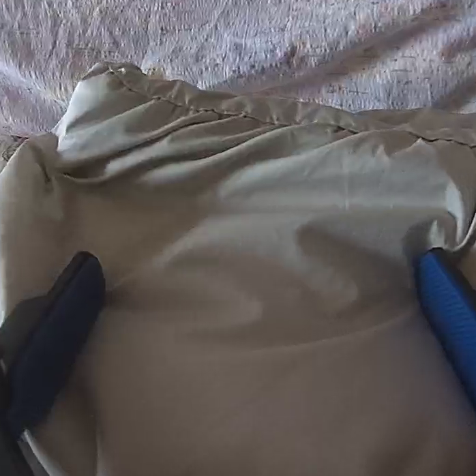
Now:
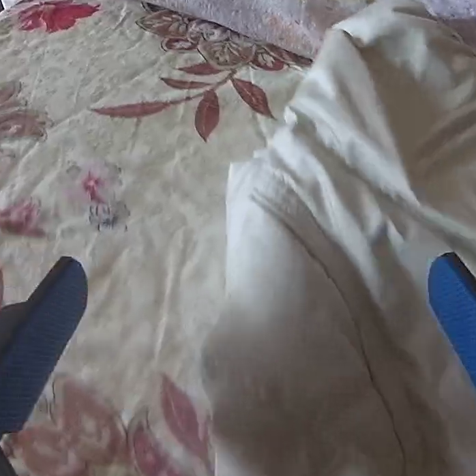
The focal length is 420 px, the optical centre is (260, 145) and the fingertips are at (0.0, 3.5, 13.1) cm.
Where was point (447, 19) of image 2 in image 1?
[247, 74]
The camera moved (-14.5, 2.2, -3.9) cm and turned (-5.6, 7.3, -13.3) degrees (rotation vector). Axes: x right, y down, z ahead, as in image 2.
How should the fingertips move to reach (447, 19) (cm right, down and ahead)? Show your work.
Match in image 1: (247, 74)
Lens distortion: too large to triangulate
Depth ≈ 25.1 cm
Right of the camera ≈ 12.4 cm
Down from the camera ≈ -8.4 cm
From the fingertips = (right, down, depth) − fingertips = (12.4, -8.4, 25.1) − (0.0, 3.5, 13.1) = (12.4, -11.9, 12.0) cm
Is that point where the fingertips would close? no
